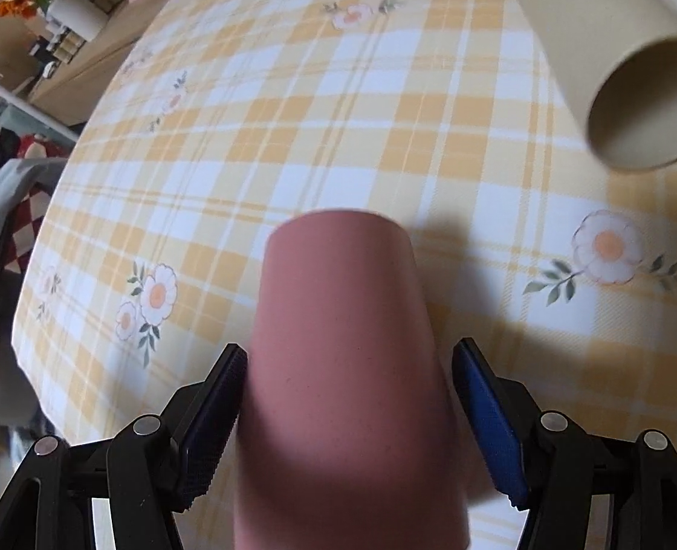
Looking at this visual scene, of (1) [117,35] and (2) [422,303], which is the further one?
(1) [117,35]

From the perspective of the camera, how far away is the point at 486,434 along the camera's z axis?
3.31 inches

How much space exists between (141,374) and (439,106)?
228mm

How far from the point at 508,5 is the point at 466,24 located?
33mm

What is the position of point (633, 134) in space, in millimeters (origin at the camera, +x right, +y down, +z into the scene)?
(127, -59, 116)

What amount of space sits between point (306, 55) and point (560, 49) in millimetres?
168

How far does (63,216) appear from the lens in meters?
0.327

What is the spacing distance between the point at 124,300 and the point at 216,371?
0.176 m

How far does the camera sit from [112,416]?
208 mm

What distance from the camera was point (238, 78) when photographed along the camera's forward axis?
9.67 inches

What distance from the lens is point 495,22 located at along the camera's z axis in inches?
6.54

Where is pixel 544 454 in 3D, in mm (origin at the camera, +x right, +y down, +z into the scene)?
(44, 40, 66)

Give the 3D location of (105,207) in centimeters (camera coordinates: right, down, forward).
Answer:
(-20.6, -5.8, 28.0)

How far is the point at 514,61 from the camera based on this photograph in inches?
6.10

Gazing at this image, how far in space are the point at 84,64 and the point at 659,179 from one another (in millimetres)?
1147

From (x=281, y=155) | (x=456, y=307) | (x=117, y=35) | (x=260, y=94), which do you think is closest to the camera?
(x=456, y=307)

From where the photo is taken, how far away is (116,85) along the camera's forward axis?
0.375 meters

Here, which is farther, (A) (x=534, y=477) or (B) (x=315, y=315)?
(B) (x=315, y=315)

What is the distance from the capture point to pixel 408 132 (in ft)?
0.558

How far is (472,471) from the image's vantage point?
4.69 inches

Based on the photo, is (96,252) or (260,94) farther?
(96,252)

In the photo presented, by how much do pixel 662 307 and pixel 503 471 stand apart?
0.096 metres

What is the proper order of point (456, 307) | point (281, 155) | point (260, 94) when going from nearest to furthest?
point (456, 307), point (281, 155), point (260, 94)
